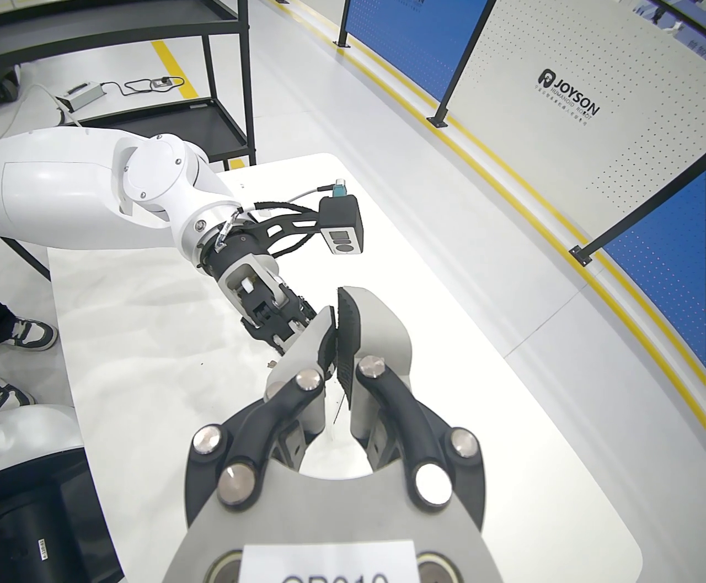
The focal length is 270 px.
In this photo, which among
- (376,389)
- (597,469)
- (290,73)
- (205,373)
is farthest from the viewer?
(290,73)

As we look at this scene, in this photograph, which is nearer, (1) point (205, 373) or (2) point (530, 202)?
(1) point (205, 373)

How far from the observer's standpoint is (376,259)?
0.509m

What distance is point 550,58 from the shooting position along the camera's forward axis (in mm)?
1426

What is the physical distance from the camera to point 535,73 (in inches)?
59.92

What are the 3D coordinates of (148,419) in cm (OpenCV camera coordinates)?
(-24.3, 15.4, 31.6)

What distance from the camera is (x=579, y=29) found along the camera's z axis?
125.2 centimetres

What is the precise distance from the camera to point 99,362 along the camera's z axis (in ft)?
1.094

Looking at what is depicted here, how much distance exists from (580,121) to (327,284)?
6.693ft

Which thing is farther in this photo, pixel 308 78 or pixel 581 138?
pixel 308 78

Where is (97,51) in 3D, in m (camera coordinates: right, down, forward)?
(-2.193, -2.144, 2.016)

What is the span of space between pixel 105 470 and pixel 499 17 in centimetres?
264.9

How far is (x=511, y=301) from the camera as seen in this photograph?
1.392 meters

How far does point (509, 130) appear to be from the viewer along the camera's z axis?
5.917 feet

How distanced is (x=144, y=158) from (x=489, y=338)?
1.386m

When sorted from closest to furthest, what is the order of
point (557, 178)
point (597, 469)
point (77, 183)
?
point (77, 183) < point (597, 469) < point (557, 178)

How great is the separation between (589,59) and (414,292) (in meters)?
1.975

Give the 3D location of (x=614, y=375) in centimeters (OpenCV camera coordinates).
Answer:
(138.6, 42.4, 129.4)

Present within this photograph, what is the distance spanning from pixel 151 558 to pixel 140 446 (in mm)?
113

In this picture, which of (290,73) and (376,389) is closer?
(376,389)

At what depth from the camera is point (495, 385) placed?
426 mm

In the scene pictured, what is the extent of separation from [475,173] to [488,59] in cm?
76.9

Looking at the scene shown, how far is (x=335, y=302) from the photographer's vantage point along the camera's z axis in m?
0.447
